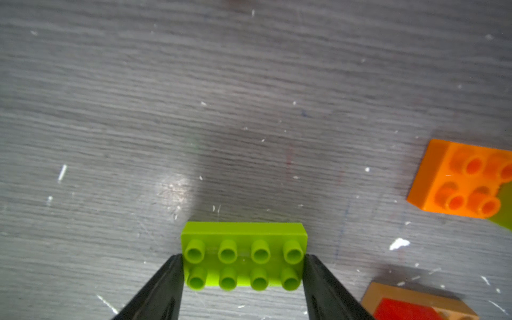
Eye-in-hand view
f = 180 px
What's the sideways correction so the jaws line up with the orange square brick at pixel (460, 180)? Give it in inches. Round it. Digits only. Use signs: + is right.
+4

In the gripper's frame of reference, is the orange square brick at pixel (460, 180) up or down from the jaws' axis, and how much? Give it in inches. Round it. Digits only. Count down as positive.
-2

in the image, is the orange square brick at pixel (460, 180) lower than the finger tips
no

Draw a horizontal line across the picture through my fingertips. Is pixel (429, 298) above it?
no

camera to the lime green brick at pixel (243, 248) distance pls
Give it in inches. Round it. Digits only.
3

